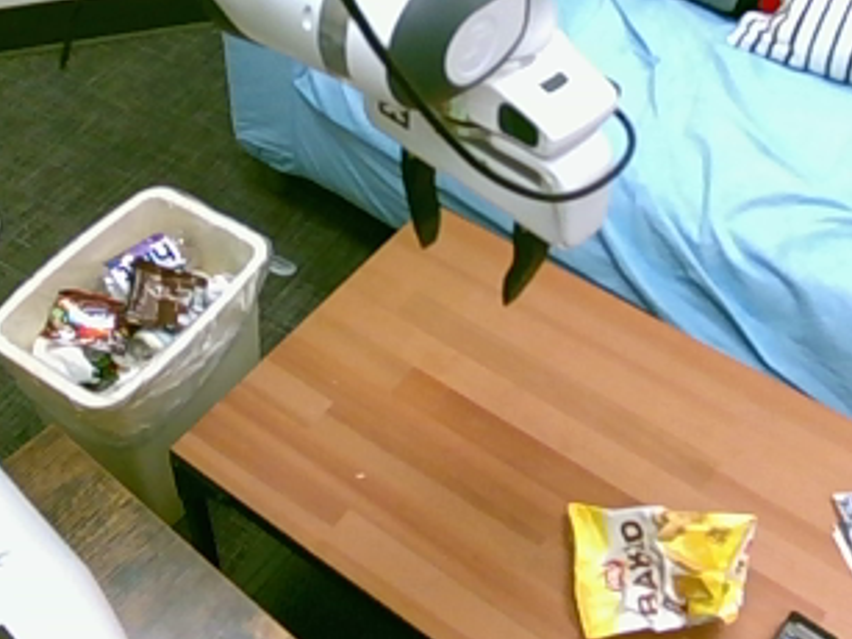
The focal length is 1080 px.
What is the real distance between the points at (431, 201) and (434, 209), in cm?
1.1
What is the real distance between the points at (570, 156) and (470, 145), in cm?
8.9
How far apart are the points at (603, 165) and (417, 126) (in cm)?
14.8
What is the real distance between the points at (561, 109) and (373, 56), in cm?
14.4
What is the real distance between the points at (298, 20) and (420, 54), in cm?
7.8
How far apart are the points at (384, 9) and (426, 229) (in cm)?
31.1
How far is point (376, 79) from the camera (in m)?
0.585
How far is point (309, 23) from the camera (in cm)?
59.1
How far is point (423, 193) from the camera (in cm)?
82.5
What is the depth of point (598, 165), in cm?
67.9
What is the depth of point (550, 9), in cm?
65.8
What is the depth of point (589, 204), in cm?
69.0
